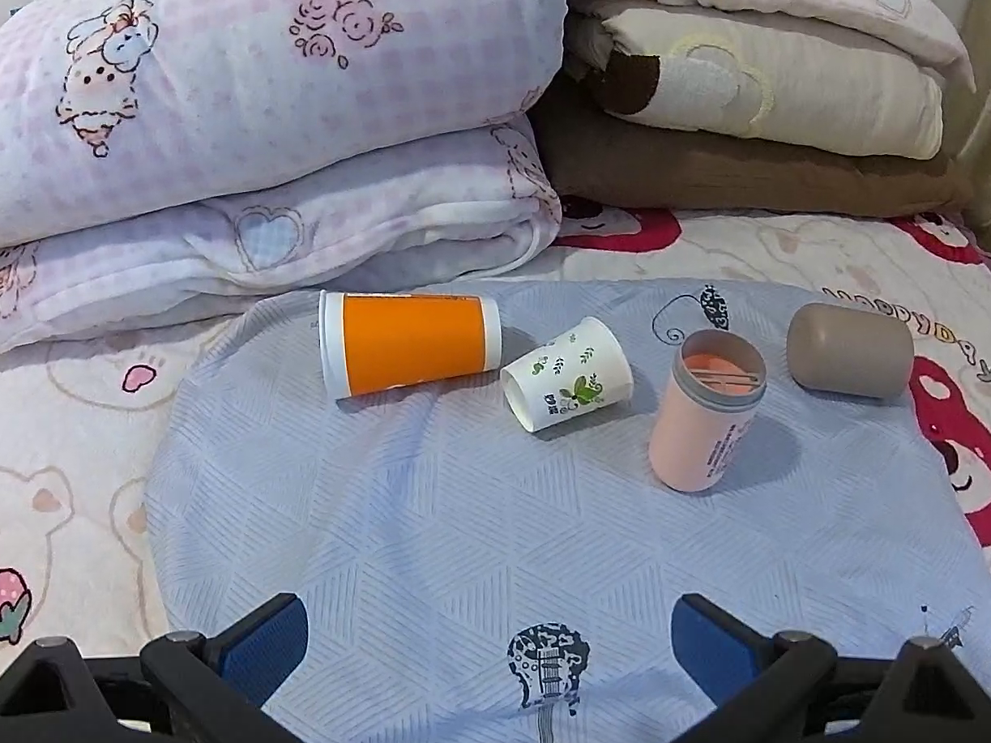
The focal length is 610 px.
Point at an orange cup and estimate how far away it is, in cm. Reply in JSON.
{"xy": [407, 355], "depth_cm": 44.1}
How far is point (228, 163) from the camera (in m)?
0.43
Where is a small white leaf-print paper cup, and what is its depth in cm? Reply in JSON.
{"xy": [567, 386], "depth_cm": 42.0}
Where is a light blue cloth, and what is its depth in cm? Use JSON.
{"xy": [476, 544], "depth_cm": 40.5}
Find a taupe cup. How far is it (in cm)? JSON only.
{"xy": [851, 353], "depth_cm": 42.9}
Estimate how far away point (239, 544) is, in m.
0.41
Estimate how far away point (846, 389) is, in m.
0.46
